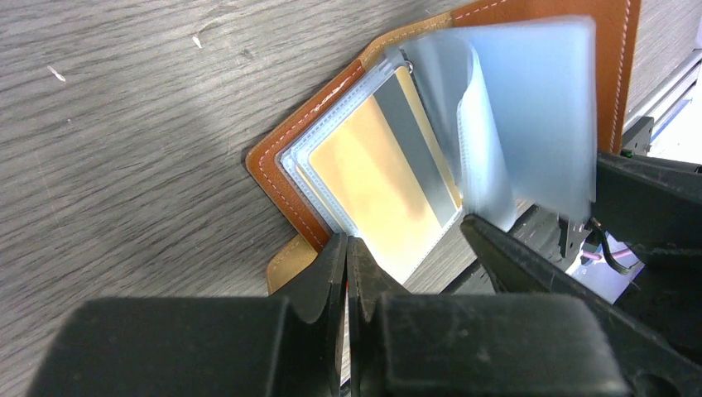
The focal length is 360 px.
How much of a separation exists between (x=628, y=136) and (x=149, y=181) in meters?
0.437

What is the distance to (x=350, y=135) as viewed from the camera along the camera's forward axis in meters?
0.134

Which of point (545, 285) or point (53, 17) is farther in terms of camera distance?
point (545, 285)

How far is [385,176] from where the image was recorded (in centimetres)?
14.9

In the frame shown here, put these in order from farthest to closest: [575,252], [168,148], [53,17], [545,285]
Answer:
[575,252], [545,285], [168,148], [53,17]

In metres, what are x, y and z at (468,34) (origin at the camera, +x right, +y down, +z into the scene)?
(0.044, -0.062, 0.134)

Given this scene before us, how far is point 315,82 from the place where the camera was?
0.424 feet

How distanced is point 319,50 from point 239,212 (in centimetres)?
6.3

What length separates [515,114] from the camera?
0.465 ft

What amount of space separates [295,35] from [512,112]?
88mm

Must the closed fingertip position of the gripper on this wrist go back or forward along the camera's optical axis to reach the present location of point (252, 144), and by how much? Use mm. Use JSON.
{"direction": "back", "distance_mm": 29}

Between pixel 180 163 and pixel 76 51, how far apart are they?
3.6cm

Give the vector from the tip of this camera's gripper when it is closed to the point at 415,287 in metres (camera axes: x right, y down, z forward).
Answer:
(0.040, 0.032, 0.056)

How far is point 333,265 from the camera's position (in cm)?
10.5

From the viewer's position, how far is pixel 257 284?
0.137 metres

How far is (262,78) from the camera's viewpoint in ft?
0.383

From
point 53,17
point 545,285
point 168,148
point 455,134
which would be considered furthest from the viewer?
point 455,134

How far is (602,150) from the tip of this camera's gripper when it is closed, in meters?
0.117

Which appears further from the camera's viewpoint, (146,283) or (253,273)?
(253,273)

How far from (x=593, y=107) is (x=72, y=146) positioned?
0.560ft

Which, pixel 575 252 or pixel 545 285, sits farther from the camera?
pixel 575 252

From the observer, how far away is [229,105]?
0.112 metres

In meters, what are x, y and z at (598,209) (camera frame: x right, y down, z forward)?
(0.116, 0.005, 0.166)

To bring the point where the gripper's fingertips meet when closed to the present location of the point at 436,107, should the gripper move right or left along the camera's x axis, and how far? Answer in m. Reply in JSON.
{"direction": "right", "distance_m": 0.039}

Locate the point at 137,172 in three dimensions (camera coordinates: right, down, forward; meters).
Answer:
(-0.061, -0.008, 0.101)

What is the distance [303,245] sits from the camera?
0.465 feet

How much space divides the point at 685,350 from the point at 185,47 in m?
0.197
